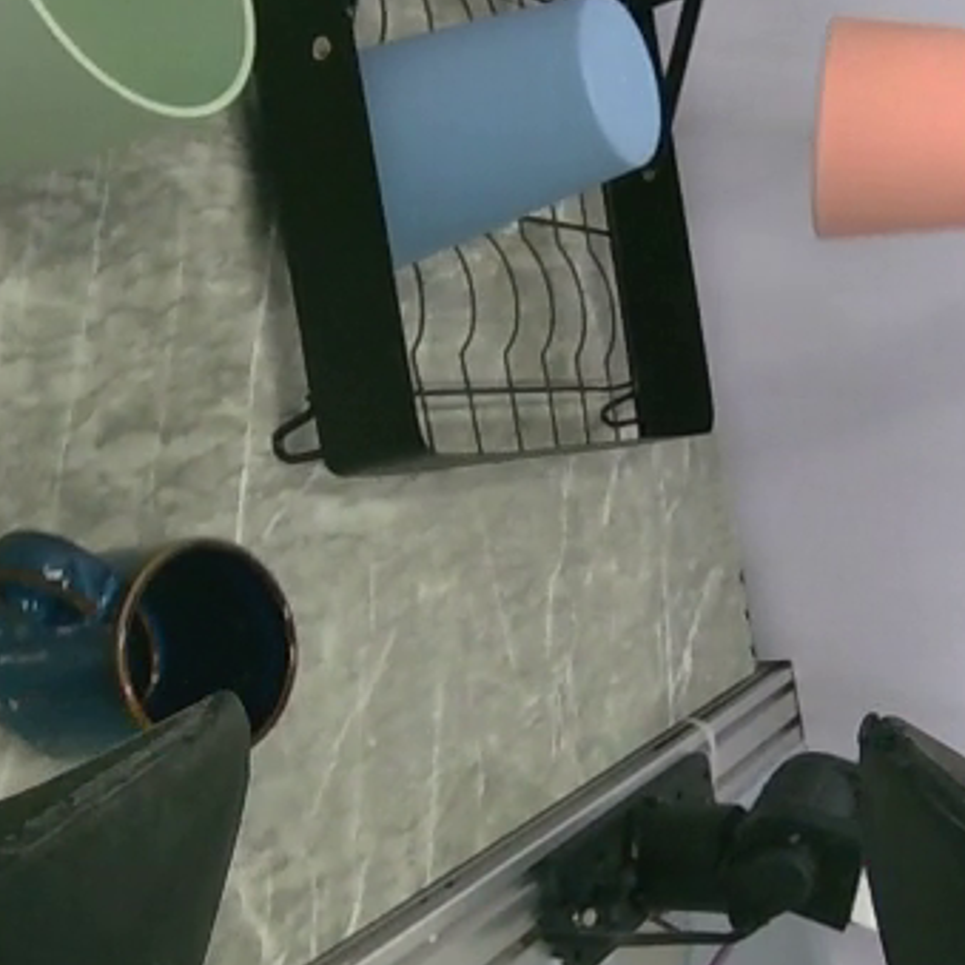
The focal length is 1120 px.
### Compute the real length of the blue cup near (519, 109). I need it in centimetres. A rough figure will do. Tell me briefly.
It comes to about 11 centimeters.

